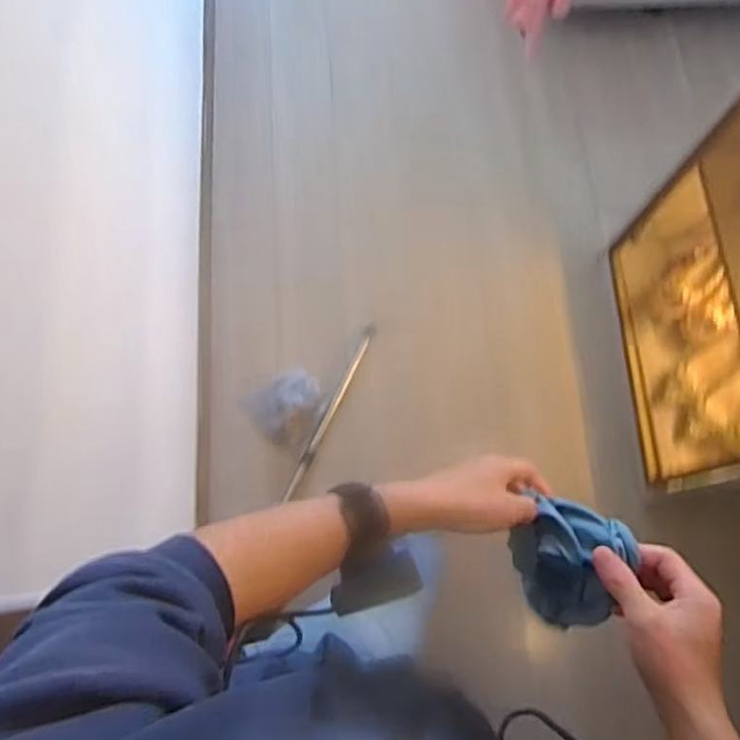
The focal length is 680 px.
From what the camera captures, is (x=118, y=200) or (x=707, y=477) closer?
(x=118, y=200)

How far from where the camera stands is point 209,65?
5.194ft

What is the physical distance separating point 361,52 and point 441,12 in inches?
9.34

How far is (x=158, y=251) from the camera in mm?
1119

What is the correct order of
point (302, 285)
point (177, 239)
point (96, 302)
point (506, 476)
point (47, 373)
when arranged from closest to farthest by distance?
point (506, 476) < point (47, 373) < point (96, 302) < point (177, 239) < point (302, 285)

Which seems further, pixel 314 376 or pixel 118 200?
pixel 314 376

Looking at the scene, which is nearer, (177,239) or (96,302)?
(96,302)

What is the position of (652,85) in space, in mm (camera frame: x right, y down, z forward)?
(699, -709, 1635)

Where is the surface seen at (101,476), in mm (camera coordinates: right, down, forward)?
(-325, 125, 824)

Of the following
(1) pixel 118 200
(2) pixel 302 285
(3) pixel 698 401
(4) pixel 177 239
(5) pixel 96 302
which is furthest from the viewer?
(2) pixel 302 285

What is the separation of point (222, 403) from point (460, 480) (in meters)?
0.954

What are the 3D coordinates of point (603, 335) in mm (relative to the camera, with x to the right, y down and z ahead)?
(539, -87, 1582)

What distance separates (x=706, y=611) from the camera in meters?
0.523

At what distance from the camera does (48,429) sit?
0.688 metres

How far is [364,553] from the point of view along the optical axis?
0.533 meters

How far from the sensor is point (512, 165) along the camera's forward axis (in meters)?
1.601

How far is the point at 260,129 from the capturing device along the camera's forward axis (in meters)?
1.589

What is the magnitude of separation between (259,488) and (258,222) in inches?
23.72

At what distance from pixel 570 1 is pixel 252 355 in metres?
1.095

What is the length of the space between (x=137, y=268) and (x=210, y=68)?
80.5 cm

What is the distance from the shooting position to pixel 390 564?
20.91 inches

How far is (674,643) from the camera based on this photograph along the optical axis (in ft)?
1.677

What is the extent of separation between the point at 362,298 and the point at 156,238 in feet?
1.842
